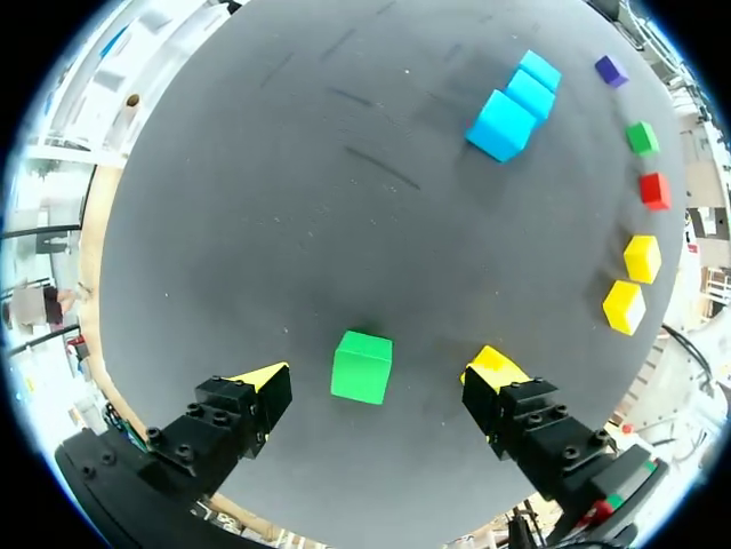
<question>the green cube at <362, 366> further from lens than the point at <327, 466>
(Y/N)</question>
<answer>N</answer>
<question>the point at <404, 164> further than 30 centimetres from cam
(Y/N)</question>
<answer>N</answer>
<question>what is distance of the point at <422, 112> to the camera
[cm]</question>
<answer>12.8 centimetres</answer>
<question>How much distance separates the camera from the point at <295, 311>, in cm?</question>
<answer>15.0 centimetres</answer>
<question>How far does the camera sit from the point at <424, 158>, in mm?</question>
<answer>133 millimetres</answer>
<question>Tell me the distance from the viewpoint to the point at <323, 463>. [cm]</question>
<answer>16.8 centimetres</answer>
